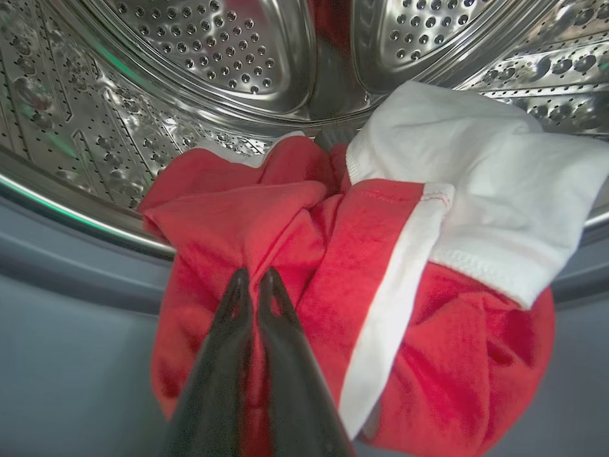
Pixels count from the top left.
Prompt: Depth of point (x=401, y=21) from the viewer? Answer in a sentence.
Response: Its depth is about 28.7 cm.

Prompt: Find the depth of point (x=242, y=98). Tell me briefly.
Response: Close to 33.0 cm.

Prompt: Would you say point (x=398, y=75) lies more than 55 cm from where the camera is? Write 1 for yes and 0 for no.
Response: 0

Prompt: Tell me the distance between the camera and point (x=398, y=18). Answer in a sentence.
Response: Its depth is about 28.6 cm.

Prompt: What is the direct line distance between point (x=398, y=18) and point (x=169, y=23)? Tell me briefly.
Response: 21.8 cm or so.

